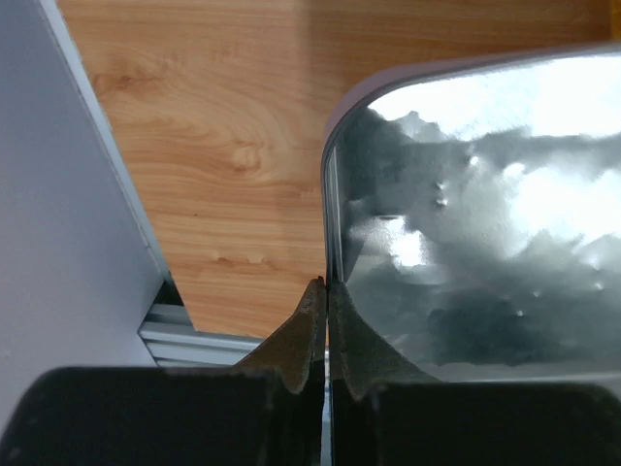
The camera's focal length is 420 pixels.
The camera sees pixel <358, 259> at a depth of 150 millimeters.
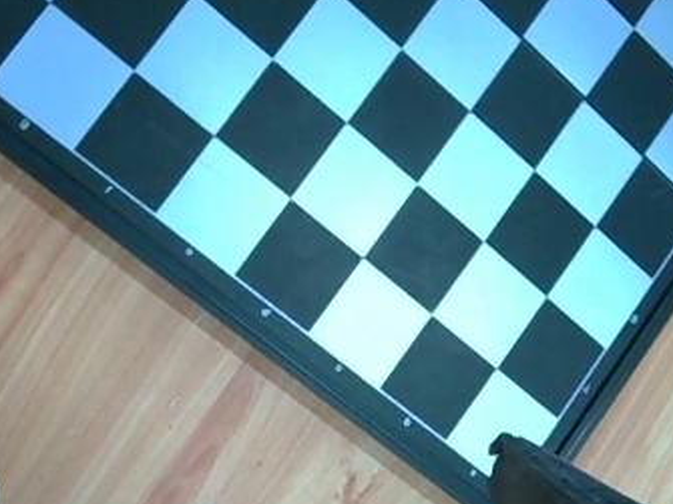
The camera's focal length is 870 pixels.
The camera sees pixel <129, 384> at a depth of 321 millimeters.
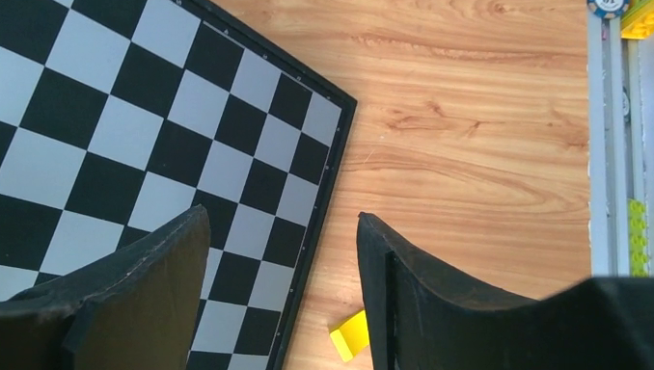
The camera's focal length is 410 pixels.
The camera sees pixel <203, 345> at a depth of 290 millimeters.
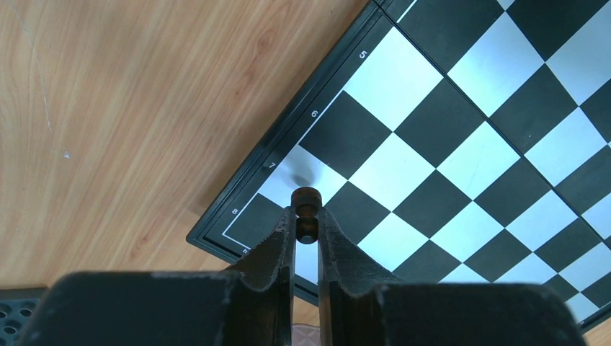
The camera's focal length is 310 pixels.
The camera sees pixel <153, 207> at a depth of 193 millimeters.
